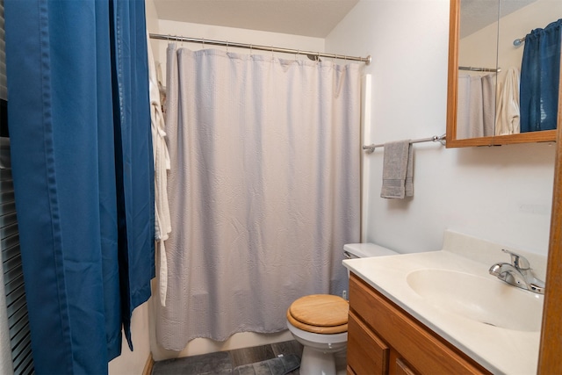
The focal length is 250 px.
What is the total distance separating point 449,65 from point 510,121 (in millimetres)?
383

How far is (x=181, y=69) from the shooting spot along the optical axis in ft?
5.23

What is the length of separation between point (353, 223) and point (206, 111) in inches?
50.6

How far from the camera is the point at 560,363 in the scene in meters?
0.34

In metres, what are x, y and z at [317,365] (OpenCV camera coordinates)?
(0.21, 1.03, 1.48)

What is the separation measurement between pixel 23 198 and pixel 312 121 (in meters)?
1.60

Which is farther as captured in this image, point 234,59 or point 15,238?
point 234,59

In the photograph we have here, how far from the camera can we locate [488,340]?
575mm

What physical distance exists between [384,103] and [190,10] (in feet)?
5.22

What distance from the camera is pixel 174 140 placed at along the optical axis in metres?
1.61

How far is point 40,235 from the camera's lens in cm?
50

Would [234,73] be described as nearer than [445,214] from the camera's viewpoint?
No

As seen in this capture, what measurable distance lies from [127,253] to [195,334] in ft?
3.76

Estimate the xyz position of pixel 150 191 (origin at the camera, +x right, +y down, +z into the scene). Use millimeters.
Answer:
(-630, 21, 1230)

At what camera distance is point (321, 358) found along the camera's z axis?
148 cm

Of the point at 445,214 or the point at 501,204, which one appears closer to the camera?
the point at 501,204

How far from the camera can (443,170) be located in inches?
48.9

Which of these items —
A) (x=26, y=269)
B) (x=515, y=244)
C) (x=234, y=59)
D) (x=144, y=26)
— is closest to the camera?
(x=26, y=269)

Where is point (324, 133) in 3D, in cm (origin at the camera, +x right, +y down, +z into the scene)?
(31, -39, 184)

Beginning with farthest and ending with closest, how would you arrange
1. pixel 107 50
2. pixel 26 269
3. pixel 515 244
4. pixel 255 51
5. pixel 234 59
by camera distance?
pixel 255 51 > pixel 234 59 > pixel 515 244 > pixel 107 50 > pixel 26 269

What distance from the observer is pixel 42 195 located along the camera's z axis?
1.62ft

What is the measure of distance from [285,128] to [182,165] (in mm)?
737

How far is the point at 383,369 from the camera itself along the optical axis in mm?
832
